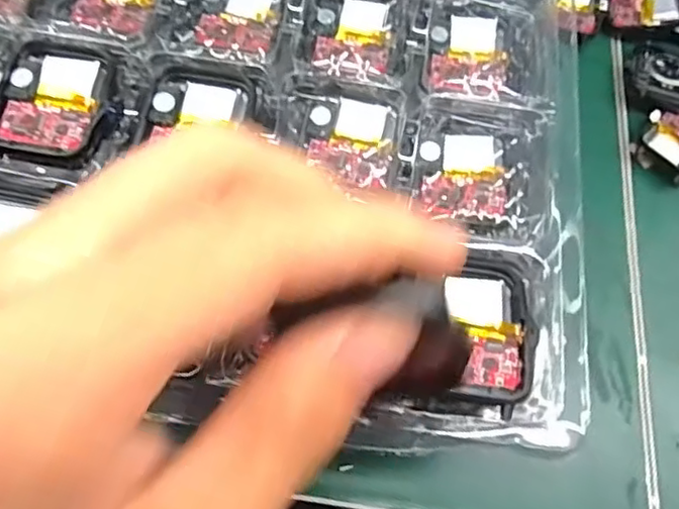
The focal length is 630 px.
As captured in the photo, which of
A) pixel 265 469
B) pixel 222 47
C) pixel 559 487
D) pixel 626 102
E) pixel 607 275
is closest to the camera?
pixel 265 469

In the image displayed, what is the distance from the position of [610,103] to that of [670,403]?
158 mm

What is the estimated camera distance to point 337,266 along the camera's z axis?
0.357 ft

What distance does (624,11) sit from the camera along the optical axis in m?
0.362

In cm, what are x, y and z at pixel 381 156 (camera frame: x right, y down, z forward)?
(1.5, -3.7, 22.7)

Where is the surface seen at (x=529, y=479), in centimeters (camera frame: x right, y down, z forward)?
(8.1, 9.3, 29.0)

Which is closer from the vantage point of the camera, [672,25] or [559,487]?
[559,487]

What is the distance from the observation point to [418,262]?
0.119 meters

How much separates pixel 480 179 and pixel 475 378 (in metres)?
0.077

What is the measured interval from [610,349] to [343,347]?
0.225 meters

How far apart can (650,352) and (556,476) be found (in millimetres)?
75

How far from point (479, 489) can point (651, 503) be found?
0.073 m

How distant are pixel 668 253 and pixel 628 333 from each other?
53 mm

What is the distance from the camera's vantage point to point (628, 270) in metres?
0.321

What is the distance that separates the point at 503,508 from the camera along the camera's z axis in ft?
0.938

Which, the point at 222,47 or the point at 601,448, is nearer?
the point at 222,47

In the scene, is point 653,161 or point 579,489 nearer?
point 579,489

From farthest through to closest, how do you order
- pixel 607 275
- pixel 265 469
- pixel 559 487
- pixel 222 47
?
pixel 607 275 → pixel 559 487 → pixel 222 47 → pixel 265 469

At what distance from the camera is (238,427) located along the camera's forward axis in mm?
118

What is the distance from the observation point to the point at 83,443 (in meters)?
0.094

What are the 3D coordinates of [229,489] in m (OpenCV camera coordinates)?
(-0.019, 0.039, 0.115)

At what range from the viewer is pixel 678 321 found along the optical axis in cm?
32.0

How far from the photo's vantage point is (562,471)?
291mm
